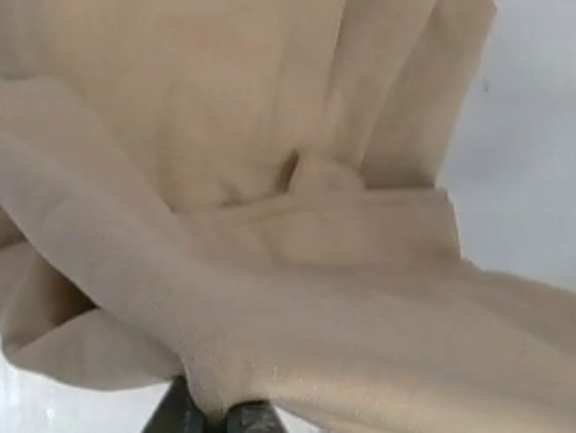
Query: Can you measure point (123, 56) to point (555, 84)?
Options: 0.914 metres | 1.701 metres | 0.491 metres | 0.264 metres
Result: 0.264 metres
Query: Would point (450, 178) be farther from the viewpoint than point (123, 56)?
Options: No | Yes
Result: Yes
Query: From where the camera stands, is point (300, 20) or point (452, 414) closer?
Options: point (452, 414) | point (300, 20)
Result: point (452, 414)
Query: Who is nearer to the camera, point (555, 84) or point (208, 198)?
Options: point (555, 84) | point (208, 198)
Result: point (208, 198)
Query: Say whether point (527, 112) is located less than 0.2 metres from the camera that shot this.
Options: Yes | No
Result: No
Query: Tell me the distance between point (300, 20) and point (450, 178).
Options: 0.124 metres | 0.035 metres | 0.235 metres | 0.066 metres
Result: 0.124 metres
